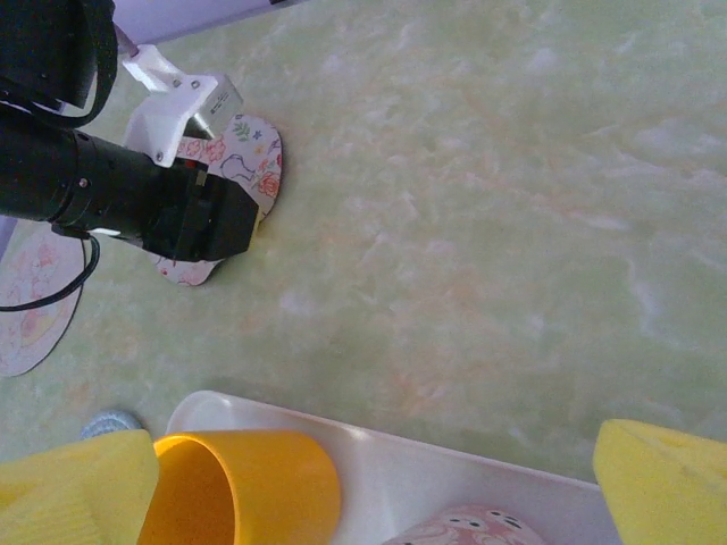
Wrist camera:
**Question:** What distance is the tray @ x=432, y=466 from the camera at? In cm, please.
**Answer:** I'd say 25.1 cm.

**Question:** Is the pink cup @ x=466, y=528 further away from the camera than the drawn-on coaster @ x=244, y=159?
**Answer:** no

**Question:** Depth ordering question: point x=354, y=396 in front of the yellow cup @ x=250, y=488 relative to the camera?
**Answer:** no

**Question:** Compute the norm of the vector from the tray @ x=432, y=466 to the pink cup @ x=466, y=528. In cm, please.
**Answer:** Approximately 7.2 cm.

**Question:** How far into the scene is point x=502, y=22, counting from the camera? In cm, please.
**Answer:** Maybe 32.6 cm.

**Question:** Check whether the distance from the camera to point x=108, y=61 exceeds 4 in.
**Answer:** yes

